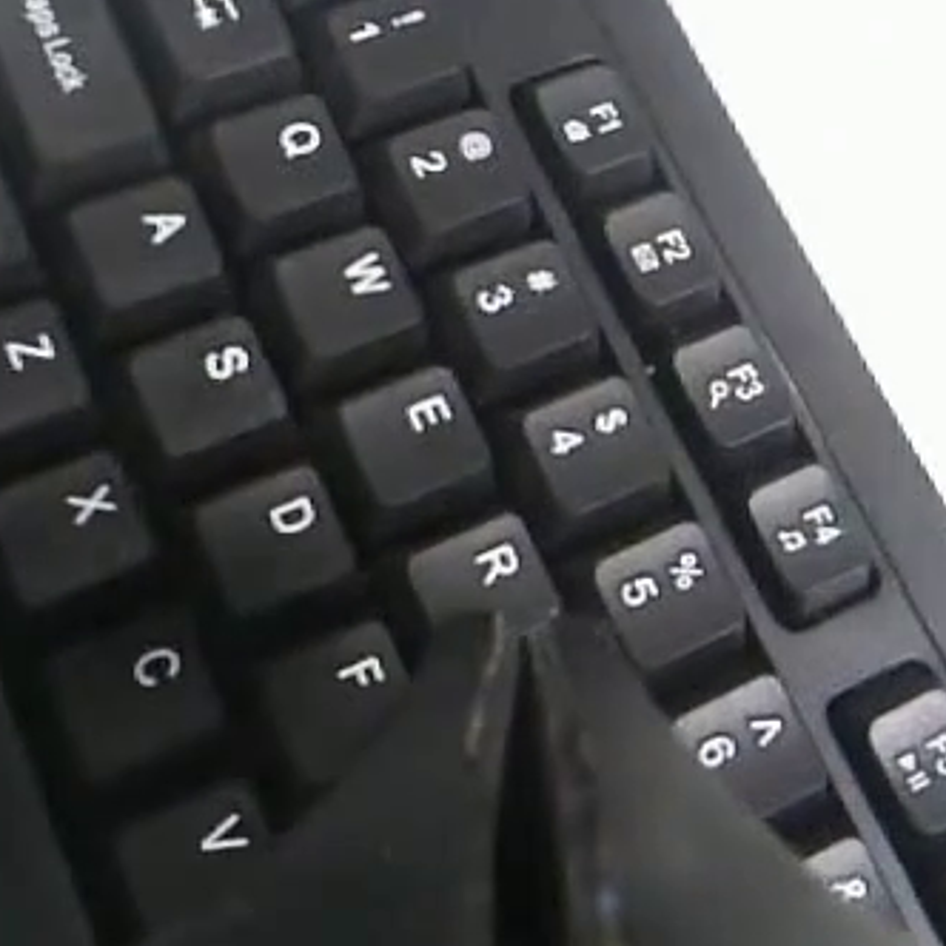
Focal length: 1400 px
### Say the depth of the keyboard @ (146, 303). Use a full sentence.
The estimated depth of the keyboard @ (146, 303) from the camera is 159 mm.

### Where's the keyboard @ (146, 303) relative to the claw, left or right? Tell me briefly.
Measured against the claw, the keyboard @ (146, 303) lies left.

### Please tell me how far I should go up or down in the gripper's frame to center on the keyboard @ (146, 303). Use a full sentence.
In the wrist view, the vertical jog that puts the tool tip in line with the keyboard @ (146, 303) is 28 mm up.

